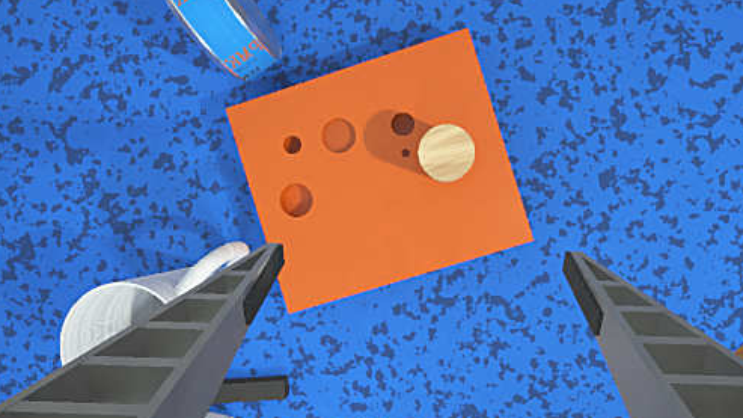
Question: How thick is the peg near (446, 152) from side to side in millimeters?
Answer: 33

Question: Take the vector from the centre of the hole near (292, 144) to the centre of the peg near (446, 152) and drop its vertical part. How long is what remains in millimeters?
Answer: 105

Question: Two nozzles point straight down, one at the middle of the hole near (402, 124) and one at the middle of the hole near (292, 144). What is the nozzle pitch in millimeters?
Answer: 77

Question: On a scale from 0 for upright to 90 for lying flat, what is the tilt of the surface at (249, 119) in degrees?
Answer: 90

